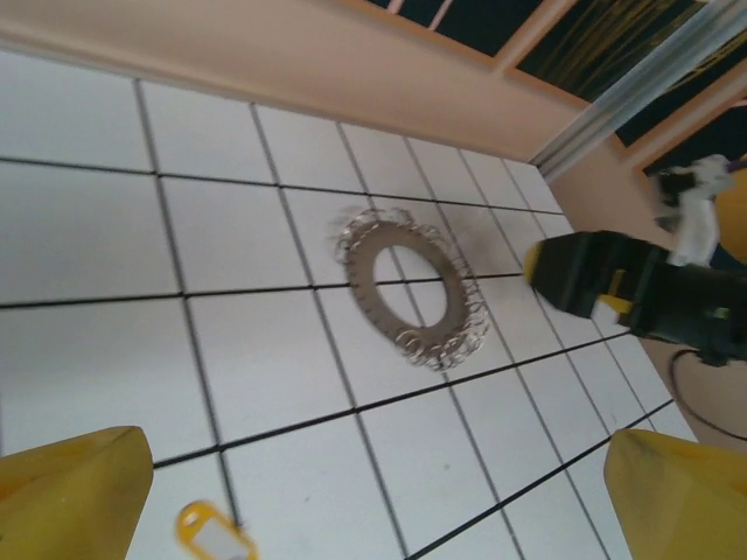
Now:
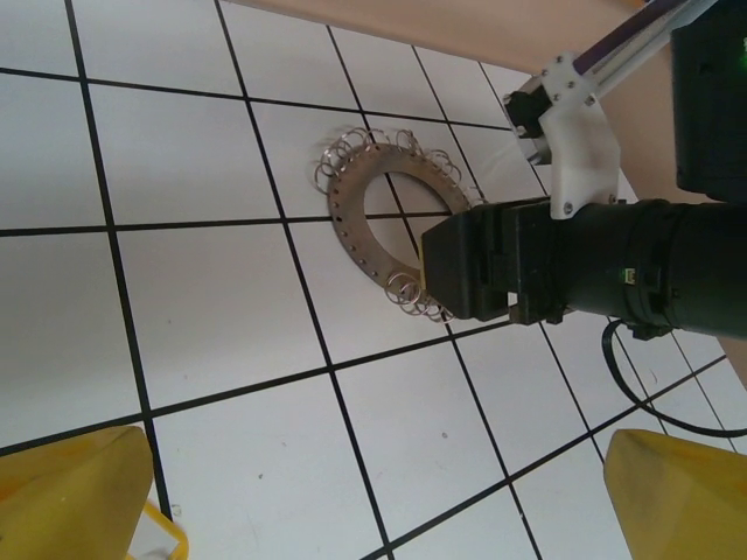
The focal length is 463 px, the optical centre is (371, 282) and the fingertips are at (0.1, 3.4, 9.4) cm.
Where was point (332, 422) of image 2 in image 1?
[359, 455]
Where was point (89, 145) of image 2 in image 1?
[162, 226]
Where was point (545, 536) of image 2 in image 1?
[532, 552]
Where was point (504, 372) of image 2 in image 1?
[494, 415]
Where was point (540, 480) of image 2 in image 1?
[526, 505]
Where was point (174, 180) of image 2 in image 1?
[228, 254]
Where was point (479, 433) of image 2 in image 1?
[474, 466]
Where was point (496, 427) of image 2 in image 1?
[489, 460]
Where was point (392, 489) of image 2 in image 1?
[409, 511]
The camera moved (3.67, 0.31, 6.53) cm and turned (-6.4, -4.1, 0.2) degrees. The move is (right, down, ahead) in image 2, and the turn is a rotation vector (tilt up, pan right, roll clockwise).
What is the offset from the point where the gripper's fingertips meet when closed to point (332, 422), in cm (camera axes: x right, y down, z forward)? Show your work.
Match in image 1: (359, 455)
Lens distortion: small
Corrected for the turn = (359, 455) rotated by (6.4, 4.1, -0.2) degrees = (393, 398)
Shift in x = 393 − 332 = 61 px
Pixels from centre = 393 − 371 = 22 px
Depth = (focal length × move right − pixels from centre × move ahead) ÷ shift = (463 × 3.67 − 22 × 6.53) ÷ 61 = (1699.21 − 143.66) ÷ 61 = 1555.55 ÷ 61 = 25.5 cm
Right of the camera = (x − centre x) × depth ÷ focal length = (332 − 371) × 25.5 ÷ 463 = -2.1 cm
Down from the camera = (y − centre y) × depth ÷ focal length = (422 − 282) × 25.5 ÷ 463 = 7.7 cm
From the fingertips = (right, down, depth) − fingertips = (-2.1, 7.7, 25.5) − (0.1, 3.4, 9.4) = (-2.2, 4.3, 16.1) cm
Between the fingers? no
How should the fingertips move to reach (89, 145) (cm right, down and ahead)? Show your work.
Match in image 1: (162, 226)
Lens distortion: small
Corrected for the turn = (162, 226) rotated by (6.4, 4.1, -0.2) degrees = (197, 176)
Shift in x = 197 − 89 = 108 px
Pixels from centre = 197 − 371 = -174 px
Depth = (focal length × move right − pixels from centre × move ahead) ÷ shift = (463 × 3.67 − (-174) × 6.53) ÷ 108 = (1699.21 − (-1136.22)) ÷ 108 = 2835.43 ÷ 108 = 26.3 cm
Right of the camera ≈ -16.2 cm
Down from the camera ≈ -7.9 cm
From the fingertips = (right, down, depth) − fingertips = (-16.2, -7.9, 26.3) − (0.1, 3.4, 9.4) = (-16.3, -11.3, 16.9) cm
Between the fingers? no
